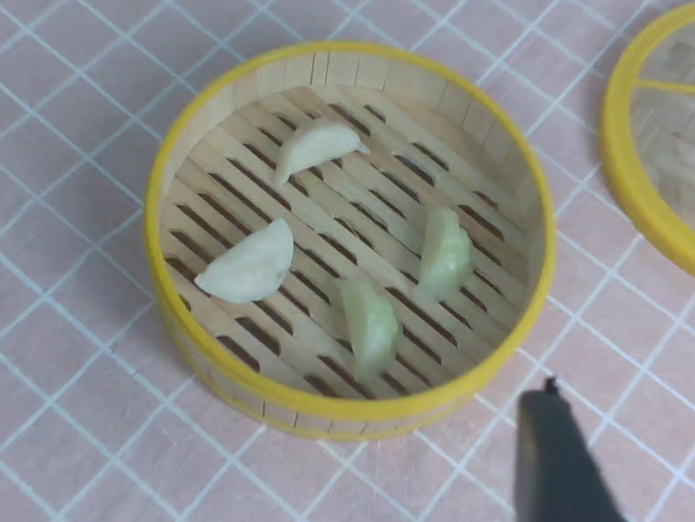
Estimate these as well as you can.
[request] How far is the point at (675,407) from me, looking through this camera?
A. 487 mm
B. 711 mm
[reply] A
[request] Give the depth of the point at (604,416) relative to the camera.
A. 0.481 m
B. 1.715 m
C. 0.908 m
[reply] A
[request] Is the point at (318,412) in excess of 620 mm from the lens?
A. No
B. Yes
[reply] A
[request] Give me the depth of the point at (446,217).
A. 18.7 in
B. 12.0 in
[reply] A
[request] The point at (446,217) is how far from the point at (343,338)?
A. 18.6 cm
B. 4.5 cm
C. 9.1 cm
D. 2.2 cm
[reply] C
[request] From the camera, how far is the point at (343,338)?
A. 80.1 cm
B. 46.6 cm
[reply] B
